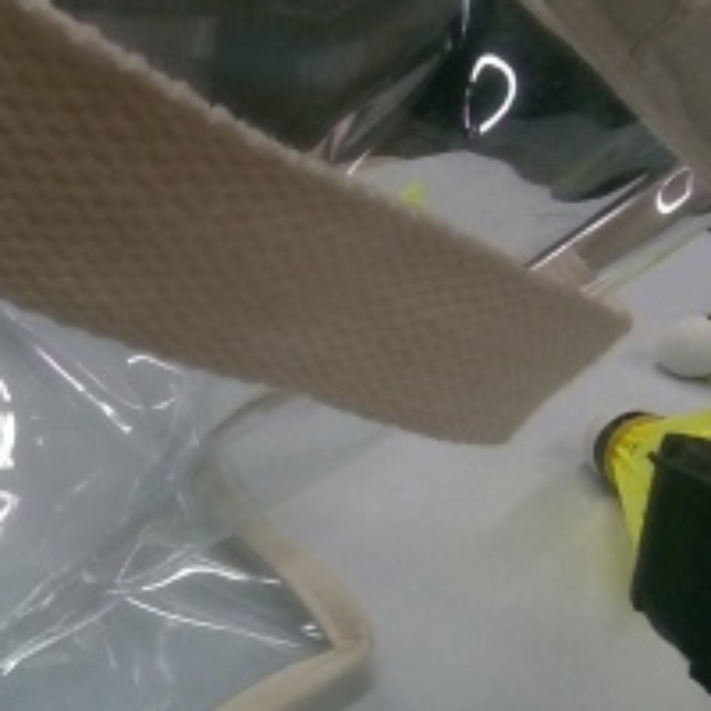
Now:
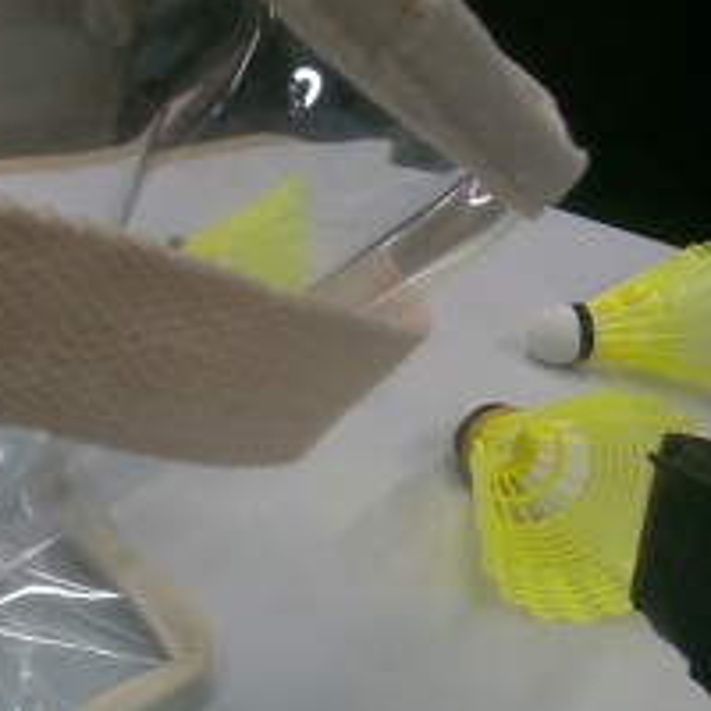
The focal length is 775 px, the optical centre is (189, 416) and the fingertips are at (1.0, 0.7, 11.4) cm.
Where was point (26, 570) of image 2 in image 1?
[188, 556]
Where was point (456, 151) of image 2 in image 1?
[685, 144]
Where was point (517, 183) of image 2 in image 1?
out of view
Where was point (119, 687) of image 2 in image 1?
[283, 671]
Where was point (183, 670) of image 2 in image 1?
[345, 656]
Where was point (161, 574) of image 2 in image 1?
[320, 566]
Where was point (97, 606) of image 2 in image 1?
[259, 592]
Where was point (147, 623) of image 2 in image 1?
[308, 611]
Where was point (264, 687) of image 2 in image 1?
[423, 678]
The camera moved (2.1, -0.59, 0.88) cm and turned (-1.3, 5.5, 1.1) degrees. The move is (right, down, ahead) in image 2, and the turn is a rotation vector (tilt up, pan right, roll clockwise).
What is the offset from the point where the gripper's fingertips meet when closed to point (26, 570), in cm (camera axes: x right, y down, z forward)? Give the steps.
Same point in image 1: (188, 556)
Lens distortion: small
Corrected for the turn = (188, 556) rotated by (1.3, -5.5, -1.1) degrees = (116, 539)
Parallax in x = 116 - 26 = 90 px
Pixels from centre = 116 - 189 = -73 px
Depth = (focal length * move right - pixels from centre * move ahead) / parallax = (775 * 2.1 - (-73) * 0.88) / 90 = (1627.5 - (-64.24)) / 90 = 1691.74 / 90 = 18.8 cm
Right of the camera = (x - centre x) * depth / focal length = (26 - 189) * 18.8 / 775 = -4.0 cm
Down from the camera = (y - centre y) * depth / focal length = (570 - 416) * 18.8 / 775 = 3.7 cm
From the fingertips = (right, down, depth) - fingertips = (-4.0, 3.7, 18.8) - (1.0, 0.7, 11.4) = (-5.0, 3.0, 7.4) cm
Would the fingertips close on that exact spot? no
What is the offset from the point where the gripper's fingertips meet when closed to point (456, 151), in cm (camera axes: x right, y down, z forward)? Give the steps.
Same point in image 1: (685, 144)
Lens distortion: small
Corrected for the turn = (685, 144) rotated by (1.3, -5.5, -1.1) degrees = (584, 131)
Parallax in x = 584 - 456 = 128 px
Pixels from centre = 584 - 189 = 395 px
Depth = (focal length * move right - pixels from centre * move ahead) / parallax = (775 * 2.1 - 395 * 0.88) / 128 = (1627.5 - 347.6) / 128 = 1279.9 / 128 = 10.0 cm
Right of the camera = (x - centre x) * depth / focal length = (456 - 189) * 10.0 / 775 = 3.4 cm
Down from the camera = (y - centre y) * depth / focal length = (151 - 416) * 10.0 / 775 = -3.4 cm
From the fingertips = (right, down, depth) - fingertips = (3.4, -3.4, 10.0) - (1.0, 0.7, 11.4) = (2.4, -4.1, -1.4) cm
Would the fingertips close on that exact spot? no
